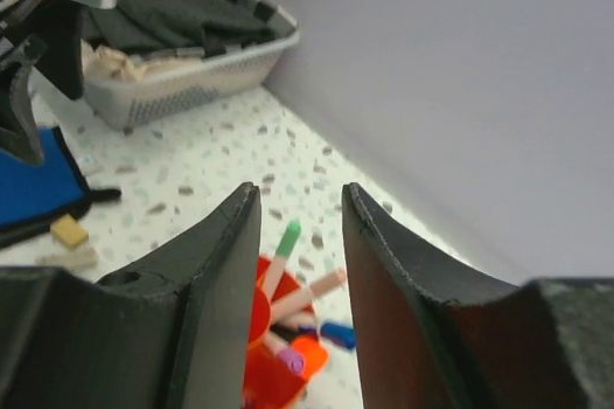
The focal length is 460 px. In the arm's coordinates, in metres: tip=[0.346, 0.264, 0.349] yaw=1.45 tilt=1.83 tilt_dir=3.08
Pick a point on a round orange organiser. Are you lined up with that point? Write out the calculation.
Round orange organiser: at (272, 388)
Where the gripper would land if lowered vertically: below the picture
Offset right in the picture ≈ 0.039 m
Offset up in the picture ≈ 0.063 m
Picture right, in the arm's axes = (cos(yaw), sin(yaw)) = (cos(1.45), sin(1.45)) = (0.121, 0.993)
Picture up, in the arm's axes = (-sin(yaw), cos(yaw)) = (-0.993, 0.121)
Move = offset right · picture right + offset up · picture up = 0.039 · (0.121, 0.993) + 0.063 · (-0.993, 0.121) = (-0.058, 0.046) m
Target = tip + move = (0.346, 0.264) + (-0.058, 0.046) = (0.288, 0.310) m
Length of the move = √((-0.058)² + 0.046²) = 0.074 m
Lined up (within 0.02 m)? 0.074 ≥ 0.02, so no
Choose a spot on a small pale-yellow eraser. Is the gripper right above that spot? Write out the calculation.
Small pale-yellow eraser: at (64, 229)
Where the gripper would land if lowered vertically: below the picture
Offset right in the picture ≈ -0.180 m
Offset up in the picture ≈ 0.221 m
Picture right, in the arm's axes = (cos(yaw), sin(yaw)) = (cos(1.45), sin(1.45)) = (0.121, 0.993)
Picture up, in the arm's axes = (-sin(yaw), cos(yaw)) = (-0.993, 0.121)
Move = offset right · picture right + offset up · picture up = -0.180 · (0.121, 0.993) + 0.221 · (-0.993, 0.121) = (-0.241, -0.152) m
Target = tip + move = (0.346, 0.264) + (-0.241, -0.152) = (0.105, 0.112) m
Length of the move = √((-0.241)² + (-0.152)²) = 0.285 m
Lined up (within 0.02 m)? 0.285 ≥ 0.02, so no
